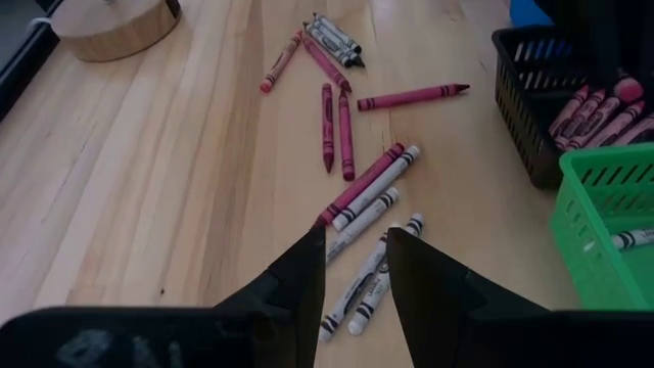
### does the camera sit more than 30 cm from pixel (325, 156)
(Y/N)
N

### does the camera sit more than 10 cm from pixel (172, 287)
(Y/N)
Y

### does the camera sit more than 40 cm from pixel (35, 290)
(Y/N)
N

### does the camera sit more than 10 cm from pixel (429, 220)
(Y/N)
Y

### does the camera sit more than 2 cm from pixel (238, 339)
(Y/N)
Y

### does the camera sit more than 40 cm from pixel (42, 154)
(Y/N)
N

